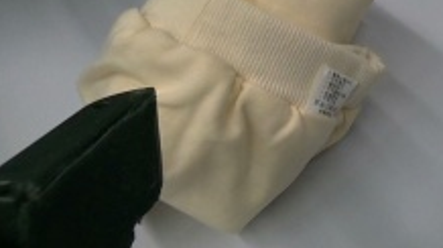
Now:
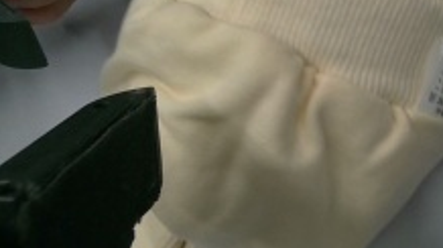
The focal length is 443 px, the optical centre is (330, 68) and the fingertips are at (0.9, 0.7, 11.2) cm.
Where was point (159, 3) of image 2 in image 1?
[138, 27]
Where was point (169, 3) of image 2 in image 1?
[146, 27]
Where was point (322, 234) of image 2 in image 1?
[239, 188]
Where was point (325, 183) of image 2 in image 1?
[244, 152]
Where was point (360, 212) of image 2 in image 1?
[266, 174]
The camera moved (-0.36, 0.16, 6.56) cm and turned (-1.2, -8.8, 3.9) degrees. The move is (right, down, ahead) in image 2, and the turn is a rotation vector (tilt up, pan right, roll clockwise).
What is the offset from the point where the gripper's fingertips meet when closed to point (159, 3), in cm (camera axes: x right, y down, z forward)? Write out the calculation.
In image 1: (138, 27)
Lens distortion: small
Without the rotation = (138, 27) rotated by (1.2, 8.8, -3.9) degrees = (212, 30)
Disparity in x = 212 - 159 = 53 px
Pixels from centre = 212 - 330 = -118 px
Depth = (focal length * move right - pixels from centre * move ahead) / disparity = (443 * (-0.36) - (-118) * 6.56) / 53 = (-159.48 - (-774.08)) / 53 = 614.6 / 53 = 11.6 cm
Right of the camera = (x - centre x) * depth / focal length = (159 - 330) * 11.6 / 443 = -4.5 cm
Down from the camera = (y - centre y) * depth / focal length = (3 - 68) * 11.6 / 443 = -1.7 cm
Offset = (right, down, depth) - fingertips = (-4.5, -1.7, 11.6) - (0.9, 0.7, 11.2) = (-5.4, -2.4, 0.4) cm
Would closing now pinch that exact spot? no
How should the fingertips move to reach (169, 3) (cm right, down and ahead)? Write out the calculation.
In image 1: (146, 27)
Lens distortion: small
Without the rotation = (146, 27) rotated by (1.2, 8.8, -3.9) degrees = (219, 30)
Disparity in x = 219 - 169 = 50 px
Pixels from centre = 219 - 330 = -111 px
Depth = (focal length * move right - pixels from centre * move ahead) / disparity = (443 * (-0.36) - (-111) * 6.56) / 50 = (-159.48 - (-728.16)) / 50 = 568.68 / 50 = 11.4 cm
Right of the camera = (x - centre x) * depth / focal length = (169 - 330) * 11.4 / 443 = -4.1 cm
Down from the camera = (y - centre y) * depth / focal length = (3 - 68) * 11.4 / 443 = -1.7 cm
Offset = (right, down, depth) - fingertips = (-4.1, -1.7, 11.4) - (0.9, 0.7, 11.2) = (-5.0, -2.4, 0.2) cm
Would closing now pinch that exact spot? no
